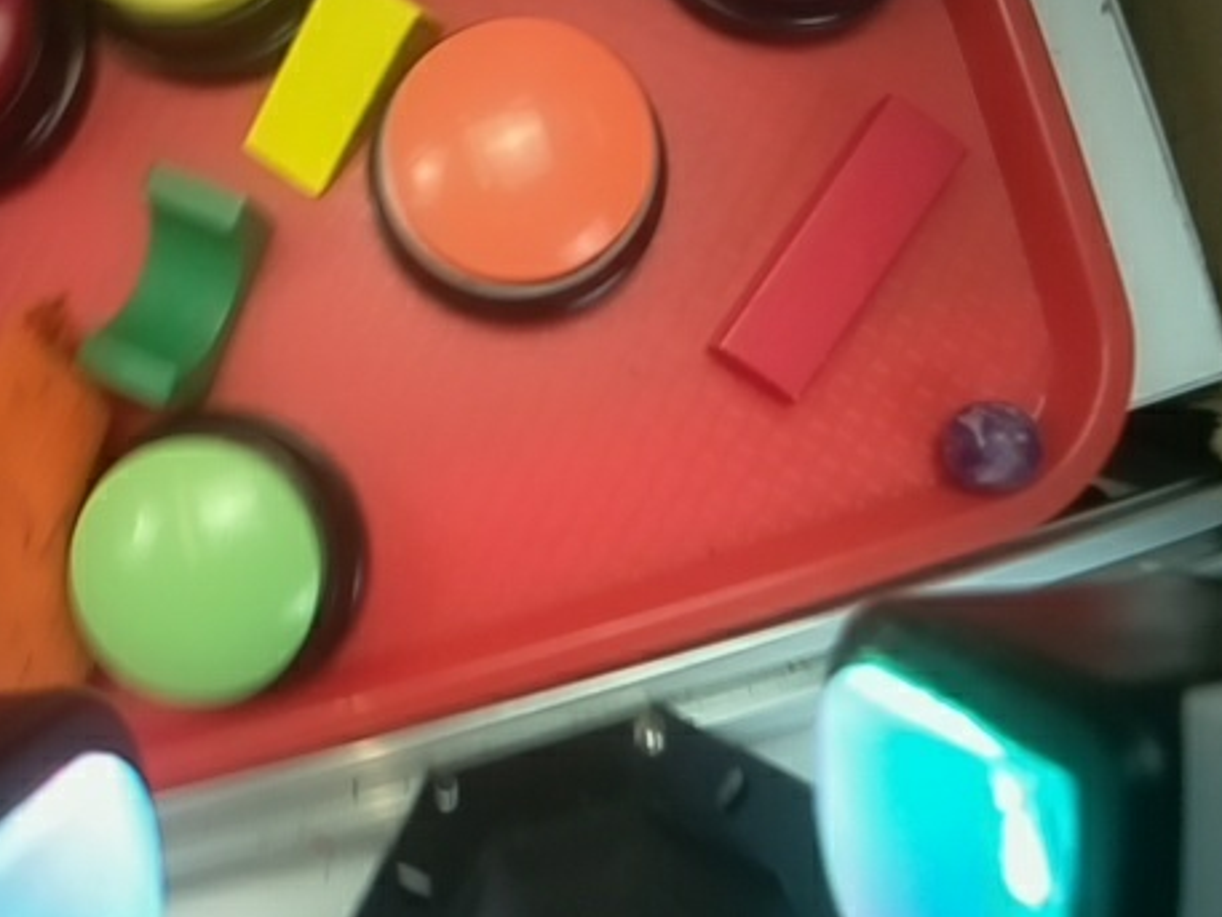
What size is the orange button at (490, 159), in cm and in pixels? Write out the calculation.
True span ~ 7.5 cm
Opposite edges: (378, 159), (659, 159)
Span in pixels = 659 - 378 = 281 px
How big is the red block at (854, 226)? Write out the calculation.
True span ~ 9.3 cm
Opposite edges: (752, 376), (929, 118)
Span in pixels = sqrt((929 - 752)**2 + (376 - 118)**2) = 313 px
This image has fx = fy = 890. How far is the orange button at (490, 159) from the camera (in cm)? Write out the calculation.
Depth = focal length * true span / span in pixels = 890 * 7.5 / 281 = 23.8 cm
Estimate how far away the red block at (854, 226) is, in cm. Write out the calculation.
Depth = focal length * true span / span in pixels = 890 * 9.3 / 313 = 26.4 cm
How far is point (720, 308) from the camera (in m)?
0.27
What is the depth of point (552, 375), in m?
0.27
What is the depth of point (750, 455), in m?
0.27
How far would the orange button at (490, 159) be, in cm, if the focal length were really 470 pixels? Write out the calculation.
Depth = focal length * true span / span in pixels = 470 * 7.5 / 281 = 12.5 cm
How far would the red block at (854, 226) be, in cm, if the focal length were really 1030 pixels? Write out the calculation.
Depth = focal length * true span / span in pixels = 1030 * 9.3 / 313 = 30.6 cm
